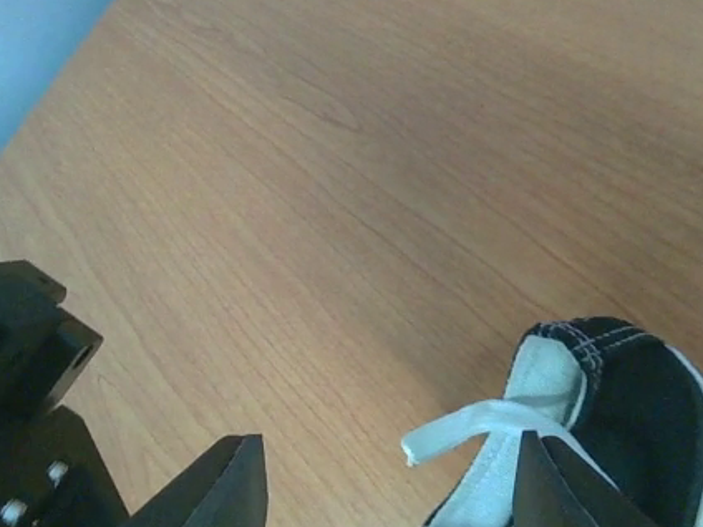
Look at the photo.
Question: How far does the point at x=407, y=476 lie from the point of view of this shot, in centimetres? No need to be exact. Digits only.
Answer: 26

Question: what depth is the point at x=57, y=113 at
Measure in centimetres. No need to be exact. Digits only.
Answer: 52

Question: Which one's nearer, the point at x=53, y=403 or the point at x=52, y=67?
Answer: point at x=53, y=403

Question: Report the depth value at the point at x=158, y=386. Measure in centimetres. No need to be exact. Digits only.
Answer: 35

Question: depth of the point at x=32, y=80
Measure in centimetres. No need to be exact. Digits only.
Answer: 59

